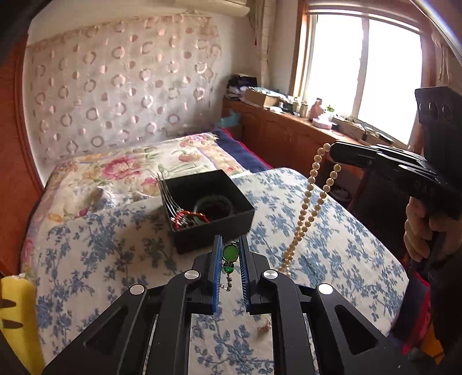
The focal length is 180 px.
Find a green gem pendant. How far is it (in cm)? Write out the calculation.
Location: (230, 250)
Edge pixels: (230, 243), (230, 262)
Apparent span = 262 − 243 = 19 px
Real span ≈ 1.3 cm
Distance = focal length × real span ÷ apparent span = 180 × 1.3 ÷ 19 = 12.3 cm
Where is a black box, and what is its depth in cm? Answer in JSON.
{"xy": [186, 189], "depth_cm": 33.0}
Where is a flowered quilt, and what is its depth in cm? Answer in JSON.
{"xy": [90, 257], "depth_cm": 21.5}
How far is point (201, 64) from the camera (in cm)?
162.6
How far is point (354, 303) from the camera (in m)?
0.19
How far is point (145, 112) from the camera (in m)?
1.66
